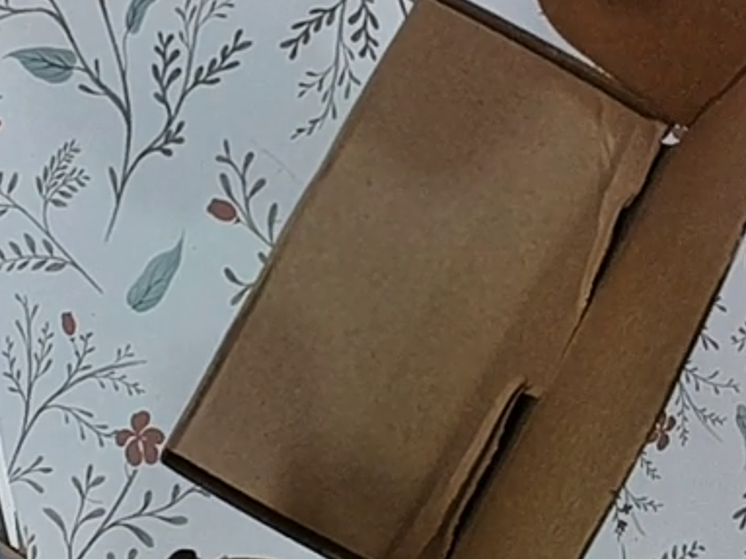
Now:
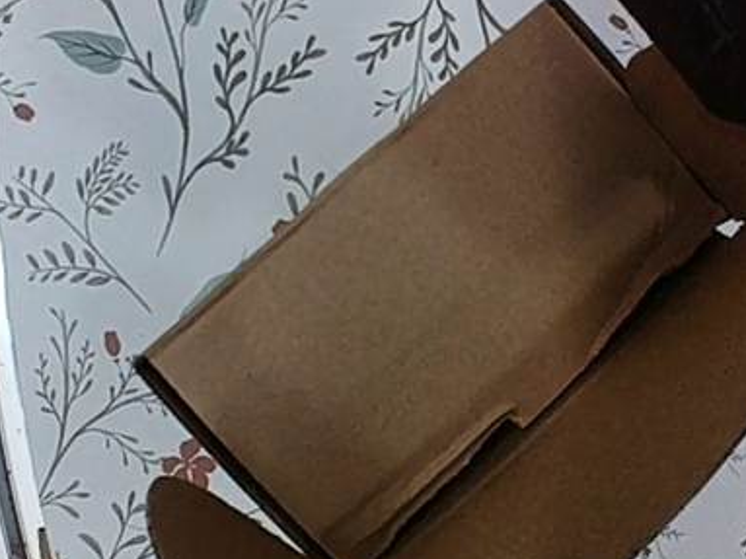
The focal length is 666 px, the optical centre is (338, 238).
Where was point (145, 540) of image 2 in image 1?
[103, 513]
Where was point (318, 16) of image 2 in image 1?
[244, 12]
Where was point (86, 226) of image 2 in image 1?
[45, 218]
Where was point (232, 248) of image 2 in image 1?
[172, 228]
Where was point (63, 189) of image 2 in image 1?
[25, 187]
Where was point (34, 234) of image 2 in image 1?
[0, 229]
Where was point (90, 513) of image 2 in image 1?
[53, 487]
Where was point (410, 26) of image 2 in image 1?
[330, 11]
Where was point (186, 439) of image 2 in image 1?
[136, 412]
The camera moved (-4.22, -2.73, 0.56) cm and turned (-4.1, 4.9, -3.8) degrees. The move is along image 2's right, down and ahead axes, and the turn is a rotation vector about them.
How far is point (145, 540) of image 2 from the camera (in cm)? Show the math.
Same point in image 1: (103, 513)
Lens distortion: too large to triangulate
Depth ~ 20.8 cm
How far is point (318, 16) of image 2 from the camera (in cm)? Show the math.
Same point in image 1: (244, 12)
Lens distortion: too large to triangulate
Depth ~ 22.4 cm
